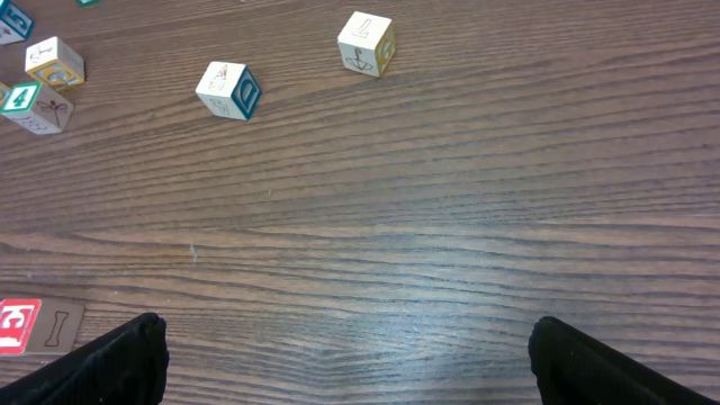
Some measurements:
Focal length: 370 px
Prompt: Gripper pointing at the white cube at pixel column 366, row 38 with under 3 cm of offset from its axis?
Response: no

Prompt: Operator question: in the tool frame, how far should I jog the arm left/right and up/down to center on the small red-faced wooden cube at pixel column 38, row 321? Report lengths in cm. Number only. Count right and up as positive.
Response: -18.7, -8.1

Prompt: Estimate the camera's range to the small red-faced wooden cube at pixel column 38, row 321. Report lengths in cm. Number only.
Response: 21.3

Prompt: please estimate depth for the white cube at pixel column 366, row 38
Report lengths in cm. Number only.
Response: 25.3

